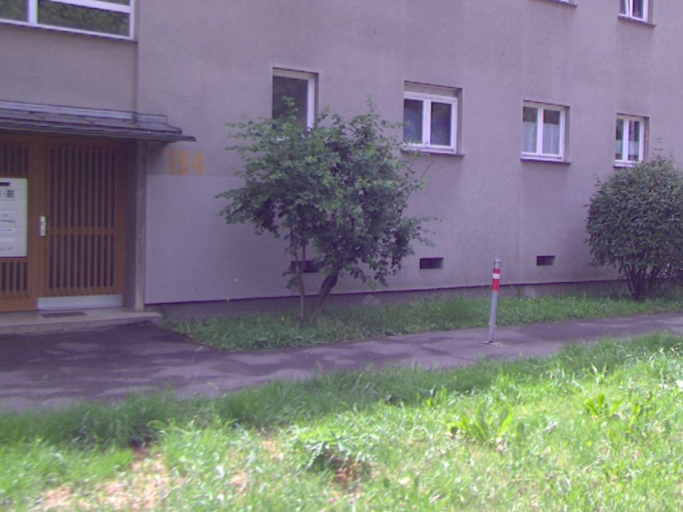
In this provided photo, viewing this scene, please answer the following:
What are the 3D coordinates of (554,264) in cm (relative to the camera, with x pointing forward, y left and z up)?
(1393, -383, -14)

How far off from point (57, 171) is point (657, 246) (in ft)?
28.6

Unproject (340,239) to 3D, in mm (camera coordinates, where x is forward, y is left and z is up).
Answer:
(9829, 0, 201)

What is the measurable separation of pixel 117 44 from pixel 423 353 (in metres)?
5.50

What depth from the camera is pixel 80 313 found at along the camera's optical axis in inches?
402

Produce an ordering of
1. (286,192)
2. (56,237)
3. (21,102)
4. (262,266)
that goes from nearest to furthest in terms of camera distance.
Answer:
(286,192) → (21,102) → (56,237) → (262,266)

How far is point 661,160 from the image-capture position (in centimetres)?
1255

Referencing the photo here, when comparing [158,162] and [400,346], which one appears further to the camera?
[158,162]

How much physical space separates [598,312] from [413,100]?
5.66 metres

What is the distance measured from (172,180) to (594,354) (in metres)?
5.94

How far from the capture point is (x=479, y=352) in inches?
311

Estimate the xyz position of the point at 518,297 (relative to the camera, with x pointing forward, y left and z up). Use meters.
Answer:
(12.17, -2.77, -0.62)

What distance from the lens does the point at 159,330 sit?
953 centimetres

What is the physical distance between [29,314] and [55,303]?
428 mm

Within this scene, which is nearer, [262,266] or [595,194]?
[262,266]

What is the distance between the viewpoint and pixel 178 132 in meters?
10.4

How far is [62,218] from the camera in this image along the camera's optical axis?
10313 millimetres

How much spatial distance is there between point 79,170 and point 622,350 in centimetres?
705

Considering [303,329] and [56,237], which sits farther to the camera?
[56,237]

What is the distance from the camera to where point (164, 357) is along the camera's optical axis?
776cm

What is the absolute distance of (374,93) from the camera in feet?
39.0

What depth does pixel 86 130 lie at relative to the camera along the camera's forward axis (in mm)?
9209

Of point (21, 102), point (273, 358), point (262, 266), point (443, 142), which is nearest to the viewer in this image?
point (273, 358)
